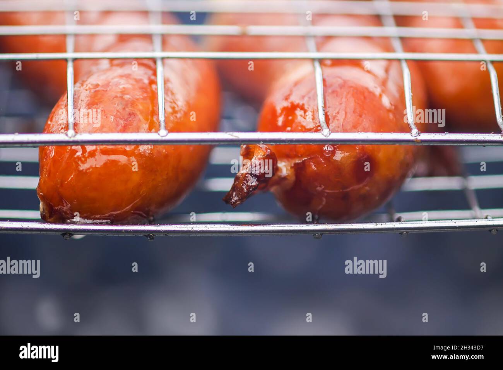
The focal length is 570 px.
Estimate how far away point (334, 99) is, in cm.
12.9
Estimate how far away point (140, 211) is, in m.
0.128
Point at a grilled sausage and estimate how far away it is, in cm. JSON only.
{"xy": [129, 111], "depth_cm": 12.4}
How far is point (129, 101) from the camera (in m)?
0.126
